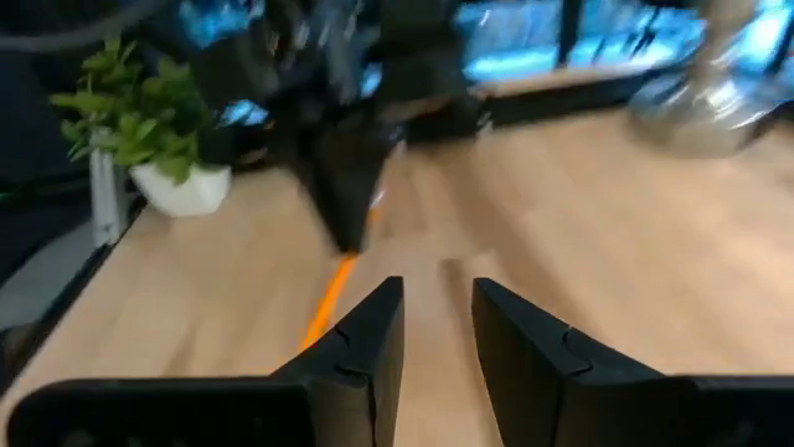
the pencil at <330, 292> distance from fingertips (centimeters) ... 22.2
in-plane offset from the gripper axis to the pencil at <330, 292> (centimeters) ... 6.9 to the left and 10.5 down
